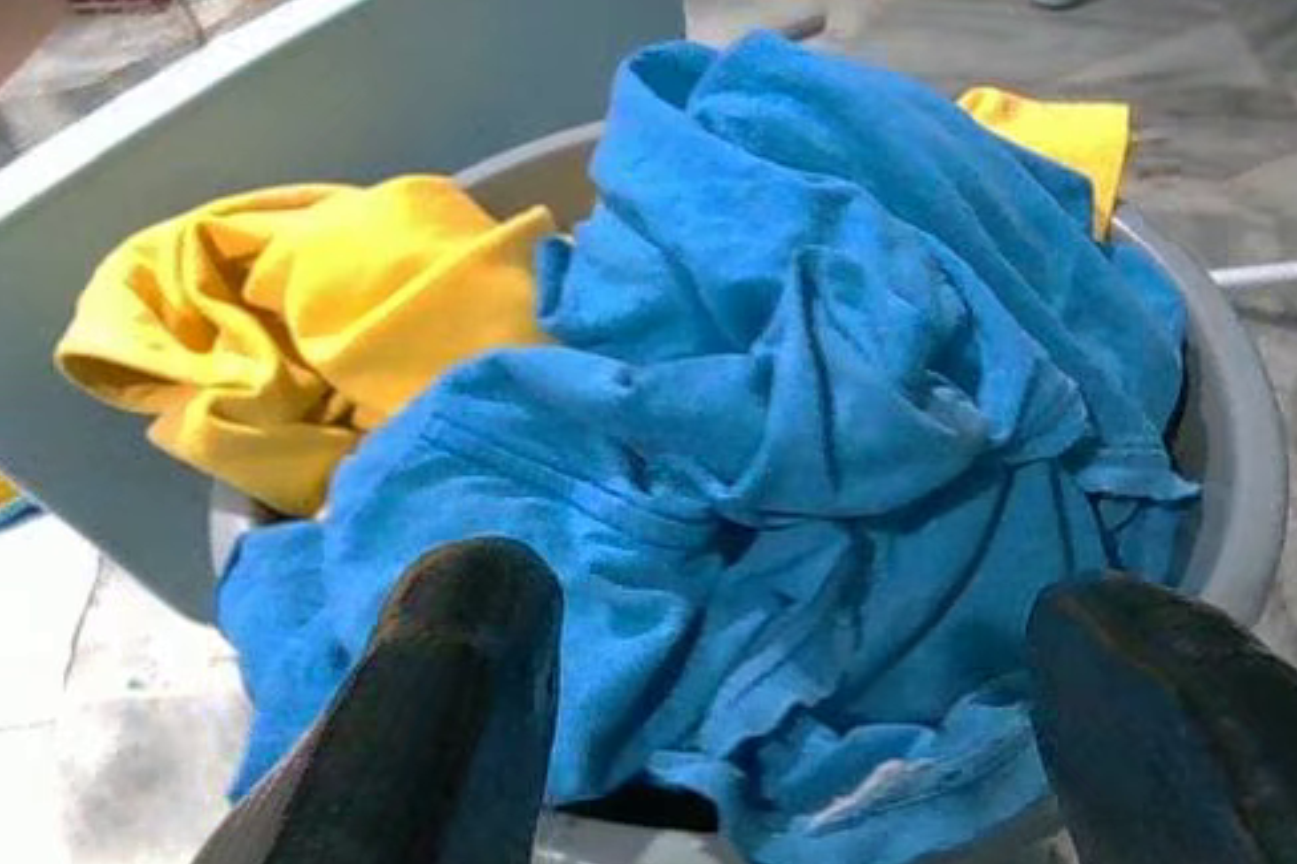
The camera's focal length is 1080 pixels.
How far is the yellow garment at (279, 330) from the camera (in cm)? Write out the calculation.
True size ≈ 12.3 cm
Endpoints: (149, 431), (458, 192)
Apparent size = sqrt((458 - 149)^2 + (431 - 192)^2) = 391 px
Depth = focal length * true size / apparent size = 1080 * 12.3 / 391 = 34.0 cm
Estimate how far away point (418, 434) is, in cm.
28.5
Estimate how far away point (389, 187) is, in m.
0.315
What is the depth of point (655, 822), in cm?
25.8
